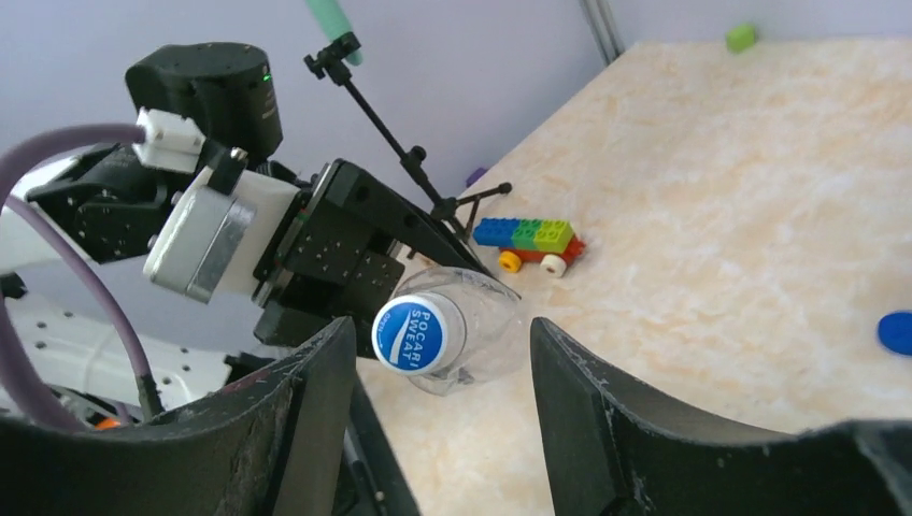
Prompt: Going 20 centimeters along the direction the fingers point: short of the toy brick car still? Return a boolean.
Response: True

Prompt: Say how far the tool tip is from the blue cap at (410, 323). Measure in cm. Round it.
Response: 2

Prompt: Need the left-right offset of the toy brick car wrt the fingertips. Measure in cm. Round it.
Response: right: 9

